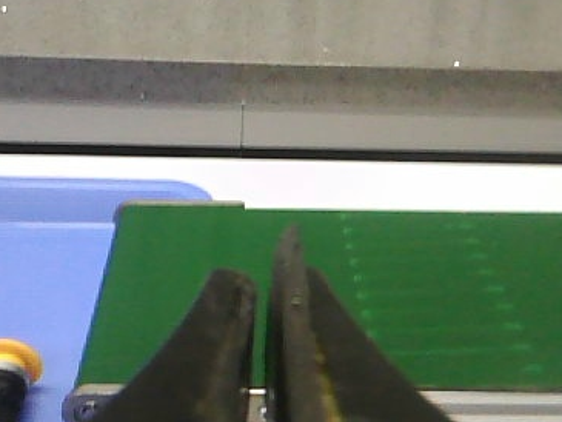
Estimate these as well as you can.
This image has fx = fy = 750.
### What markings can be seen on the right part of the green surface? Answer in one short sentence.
It has rows of small, faint, lighter green marks.

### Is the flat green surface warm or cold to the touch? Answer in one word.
Unknown

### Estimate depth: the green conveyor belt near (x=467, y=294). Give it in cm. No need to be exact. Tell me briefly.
The z-distance from the camera to the green conveyor belt near (x=467, y=294) is 41 cm.

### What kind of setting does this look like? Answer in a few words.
An indoor workspace or lab

